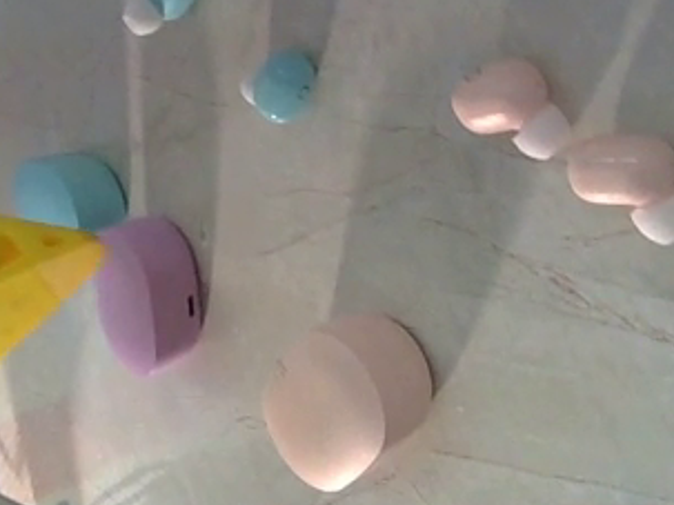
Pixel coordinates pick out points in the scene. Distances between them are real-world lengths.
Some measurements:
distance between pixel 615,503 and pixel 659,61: 11 cm
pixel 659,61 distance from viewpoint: 17 cm
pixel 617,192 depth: 18 cm
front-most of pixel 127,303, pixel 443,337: pixel 443,337
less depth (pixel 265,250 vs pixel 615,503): pixel 615,503
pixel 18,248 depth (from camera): 24 cm
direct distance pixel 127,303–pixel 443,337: 13 cm
